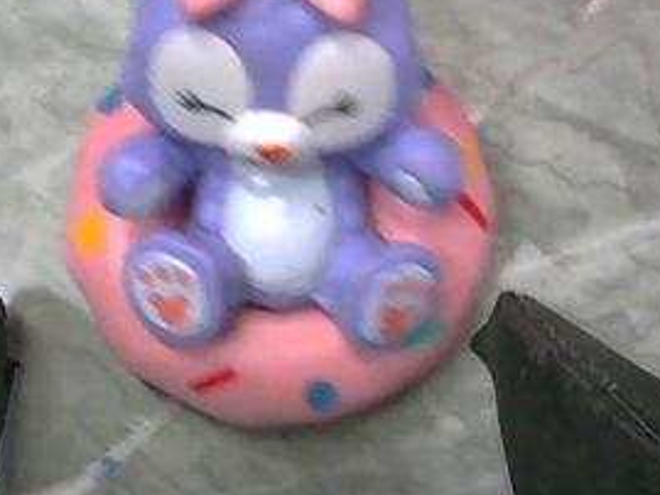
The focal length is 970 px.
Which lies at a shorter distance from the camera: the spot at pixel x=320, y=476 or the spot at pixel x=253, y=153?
the spot at pixel x=253, y=153
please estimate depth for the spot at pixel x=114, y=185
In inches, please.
~4.7 in
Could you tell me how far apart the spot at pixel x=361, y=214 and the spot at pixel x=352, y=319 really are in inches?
~0.5 in
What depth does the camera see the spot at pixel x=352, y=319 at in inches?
~5.0 in
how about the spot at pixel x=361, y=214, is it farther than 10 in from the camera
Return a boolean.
false
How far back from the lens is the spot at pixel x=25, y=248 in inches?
~6.0 in
